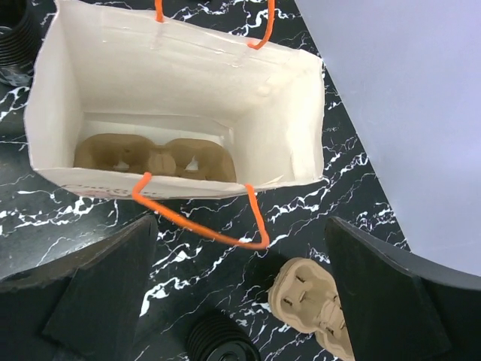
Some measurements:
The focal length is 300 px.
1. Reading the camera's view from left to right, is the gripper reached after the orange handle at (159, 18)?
Yes
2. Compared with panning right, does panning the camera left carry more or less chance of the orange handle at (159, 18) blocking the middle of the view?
More
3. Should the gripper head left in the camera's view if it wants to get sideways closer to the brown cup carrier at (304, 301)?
No
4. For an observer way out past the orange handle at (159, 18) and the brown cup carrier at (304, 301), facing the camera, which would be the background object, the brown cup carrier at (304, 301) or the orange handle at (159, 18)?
The orange handle
